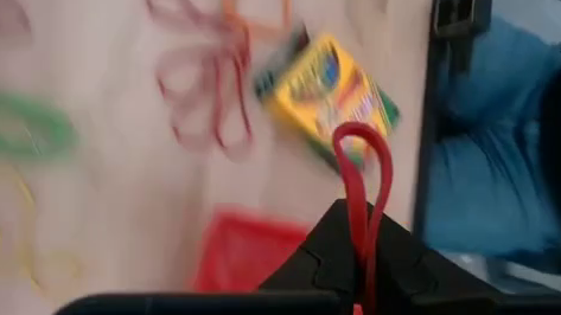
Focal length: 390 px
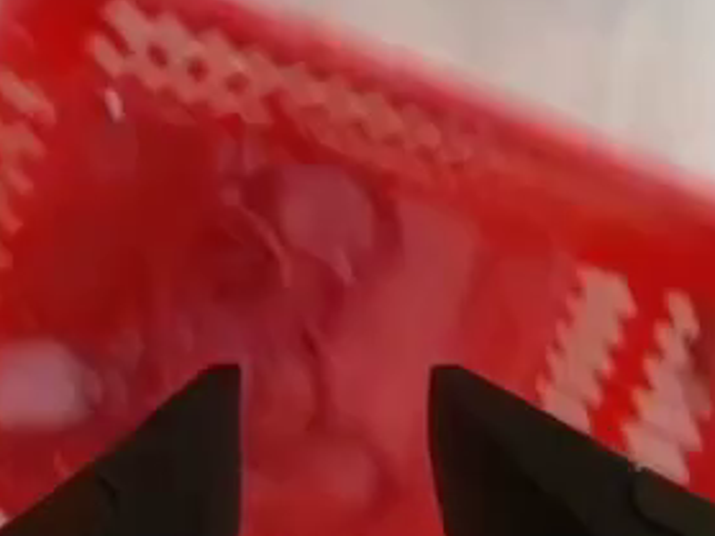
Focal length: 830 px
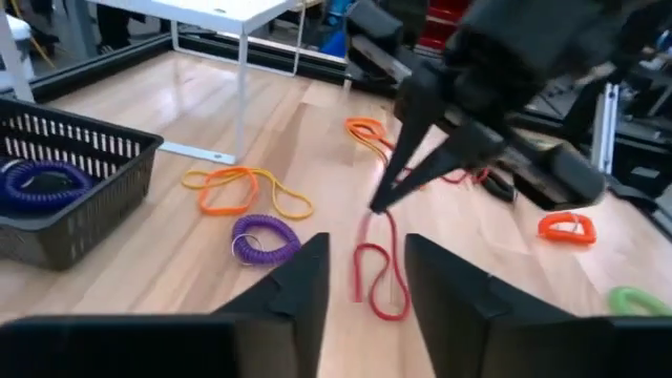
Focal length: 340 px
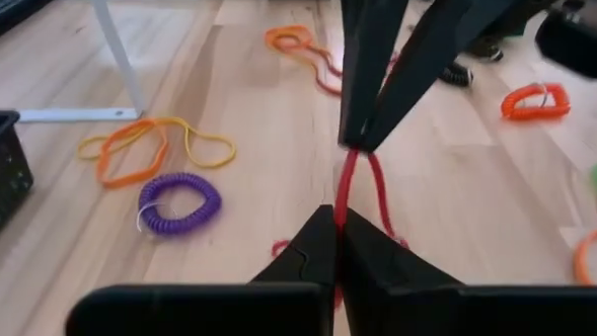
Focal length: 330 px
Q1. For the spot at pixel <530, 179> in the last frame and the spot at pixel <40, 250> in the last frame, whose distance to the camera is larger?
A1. the spot at pixel <530, 179> in the last frame

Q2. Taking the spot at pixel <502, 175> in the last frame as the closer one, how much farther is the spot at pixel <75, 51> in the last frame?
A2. 13.9 centimeters

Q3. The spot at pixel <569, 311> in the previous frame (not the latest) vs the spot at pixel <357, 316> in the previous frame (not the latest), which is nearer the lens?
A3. the spot at pixel <357, 316> in the previous frame (not the latest)

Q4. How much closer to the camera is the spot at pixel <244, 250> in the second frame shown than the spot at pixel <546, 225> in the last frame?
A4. 3.6 centimeters

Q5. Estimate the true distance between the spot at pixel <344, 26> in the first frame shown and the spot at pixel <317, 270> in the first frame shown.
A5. 30.3 centimeters

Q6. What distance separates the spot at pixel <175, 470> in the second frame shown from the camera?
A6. 7.4 centimeters

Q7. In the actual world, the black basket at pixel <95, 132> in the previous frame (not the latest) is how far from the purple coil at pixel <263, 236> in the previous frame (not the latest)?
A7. 15.3 centimeters

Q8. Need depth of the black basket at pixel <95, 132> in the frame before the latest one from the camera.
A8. 26.2 centimeters

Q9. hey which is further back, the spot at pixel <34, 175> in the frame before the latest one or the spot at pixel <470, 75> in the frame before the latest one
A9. the spot at pixel <34, 175> in the frame before the latest one

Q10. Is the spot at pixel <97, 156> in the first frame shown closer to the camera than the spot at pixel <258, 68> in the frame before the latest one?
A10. yes

